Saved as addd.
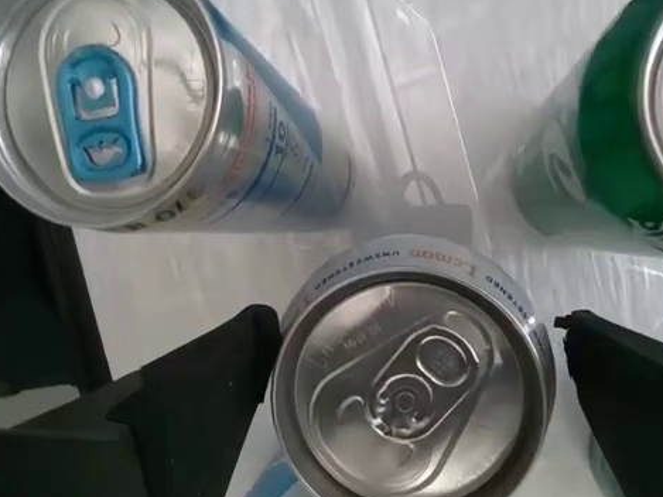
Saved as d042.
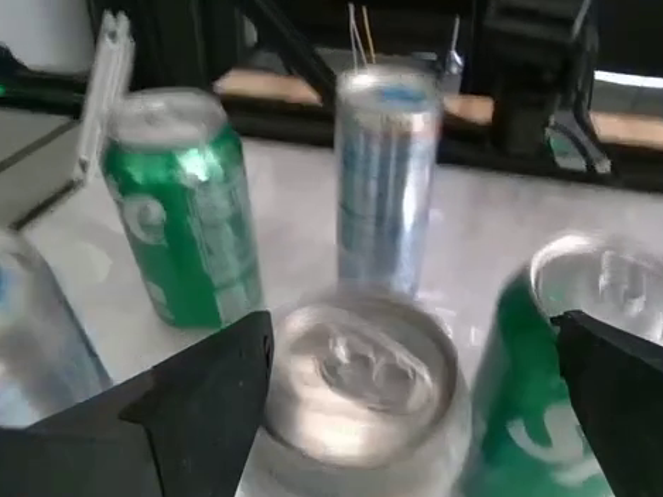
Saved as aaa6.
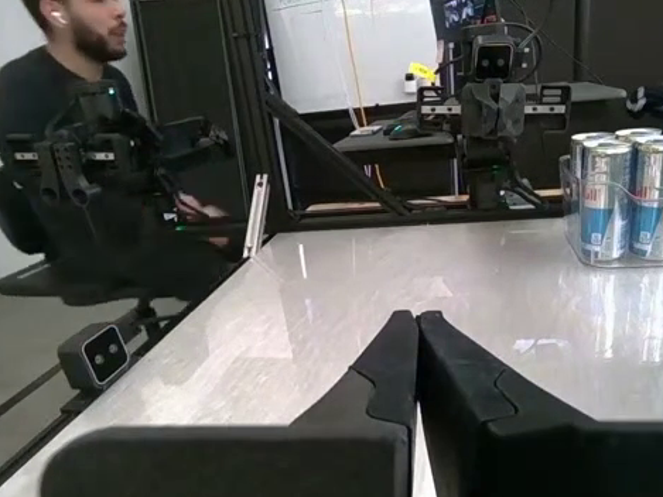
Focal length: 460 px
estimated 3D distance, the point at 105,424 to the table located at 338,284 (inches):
11.5
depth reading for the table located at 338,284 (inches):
23.2
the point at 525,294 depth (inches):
19.1
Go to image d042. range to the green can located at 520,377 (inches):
5.1
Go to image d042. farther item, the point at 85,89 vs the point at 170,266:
point at 85,89
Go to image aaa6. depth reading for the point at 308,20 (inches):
134.6
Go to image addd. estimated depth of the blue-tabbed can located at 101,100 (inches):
3.6
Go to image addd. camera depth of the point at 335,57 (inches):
8.7
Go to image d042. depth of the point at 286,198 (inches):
16.1
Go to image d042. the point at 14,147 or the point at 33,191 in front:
point at 33,191
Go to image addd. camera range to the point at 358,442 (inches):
3.8
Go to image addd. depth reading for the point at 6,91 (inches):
3.8
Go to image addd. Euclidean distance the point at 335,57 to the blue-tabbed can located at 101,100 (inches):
6.0
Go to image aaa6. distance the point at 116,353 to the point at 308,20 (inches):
136.1
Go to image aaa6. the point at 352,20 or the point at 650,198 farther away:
point at 352,20
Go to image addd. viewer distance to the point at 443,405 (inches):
3.6
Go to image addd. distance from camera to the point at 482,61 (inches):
8.0
